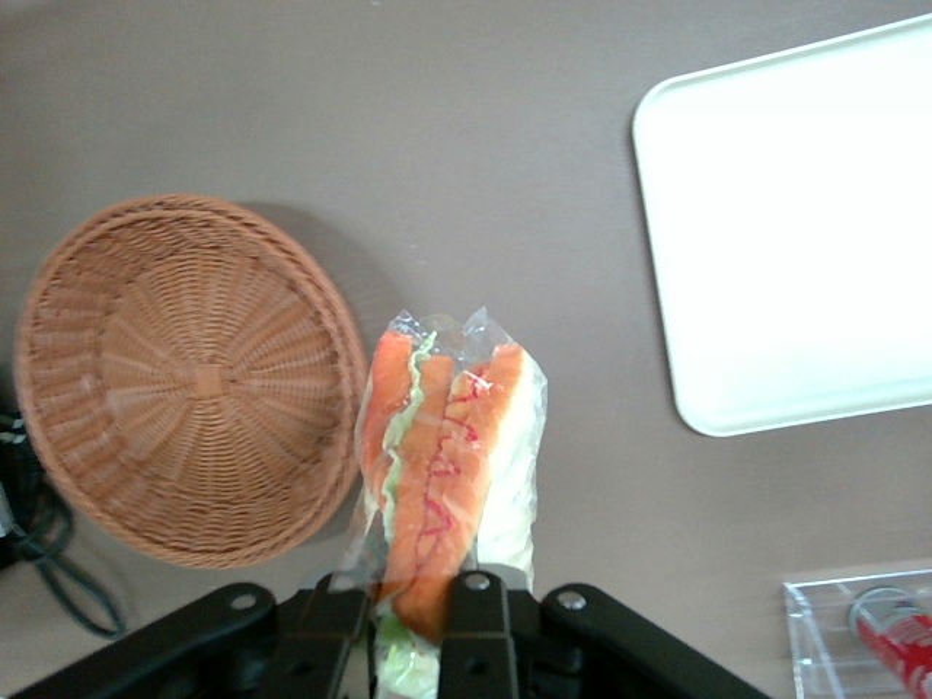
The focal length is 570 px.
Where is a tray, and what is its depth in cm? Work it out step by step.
Pixel: (784, 160)
Endpoints: (779, 55), (836, 417)
Span in pixels = sqrt((836 - 779)^2 + (417 - 55)^2) = 366 px
Physical span ≈ 26.6 cm
Depth = focal length * physical span / span in pixels = 570 * 26.6 / 366 = 41.4 cm
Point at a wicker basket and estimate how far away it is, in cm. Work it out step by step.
Pixel: (192, 363)
Endpoints: (172, 561), (205, 198)
Span in pixels = sqrt((205 - 172)^2 + (561 - 198)^2) = 364 px
Physical span ≈ 28.9 cm
Depth = focal length * physical span / span in pixels = 570 * 28.9 / 364 = 45.3 cm
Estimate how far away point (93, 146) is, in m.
0.466
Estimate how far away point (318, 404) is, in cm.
46.2
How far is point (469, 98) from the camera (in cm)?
42.5
